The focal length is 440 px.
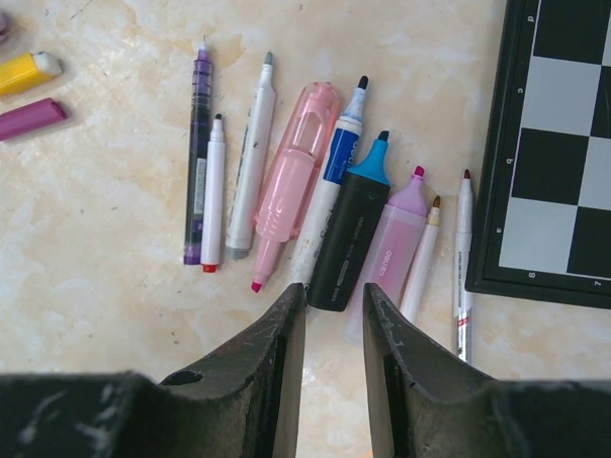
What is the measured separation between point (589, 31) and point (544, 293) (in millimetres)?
134

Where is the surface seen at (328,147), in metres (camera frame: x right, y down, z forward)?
(0.013, -0.043, 0.232)

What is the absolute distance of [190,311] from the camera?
0.841ft

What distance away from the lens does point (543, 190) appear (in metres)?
0.213

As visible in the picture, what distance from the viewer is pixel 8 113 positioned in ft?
0.821

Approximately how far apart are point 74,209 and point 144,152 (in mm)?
52

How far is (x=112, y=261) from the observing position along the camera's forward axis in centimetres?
25.8

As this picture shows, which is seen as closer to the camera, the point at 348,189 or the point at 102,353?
the point at 348,189

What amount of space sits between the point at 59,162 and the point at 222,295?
0.118m

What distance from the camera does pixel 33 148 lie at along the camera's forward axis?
258 millimetres

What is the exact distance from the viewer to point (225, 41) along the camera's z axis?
0.244 m

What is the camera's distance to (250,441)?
0.201ft

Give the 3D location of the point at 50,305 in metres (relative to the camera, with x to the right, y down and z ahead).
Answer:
(-0.146, 0.044, 0.264)

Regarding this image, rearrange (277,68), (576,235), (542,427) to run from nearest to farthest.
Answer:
(542,427) → (576,235) → (277,68)

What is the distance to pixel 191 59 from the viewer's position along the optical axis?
0.808ft

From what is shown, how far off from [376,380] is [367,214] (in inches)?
5.20

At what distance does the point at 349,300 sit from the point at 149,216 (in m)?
0.122

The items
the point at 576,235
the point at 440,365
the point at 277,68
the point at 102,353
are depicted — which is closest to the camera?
the point at 440,365

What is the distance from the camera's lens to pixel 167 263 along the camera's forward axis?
256 millimetres

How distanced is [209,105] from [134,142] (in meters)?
0.048

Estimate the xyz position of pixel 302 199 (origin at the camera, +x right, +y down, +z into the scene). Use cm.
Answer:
(-0.1, -1.6, 23.5)

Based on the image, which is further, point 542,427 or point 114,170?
point 114,170

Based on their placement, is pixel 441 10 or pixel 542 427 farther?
pixel 441 10
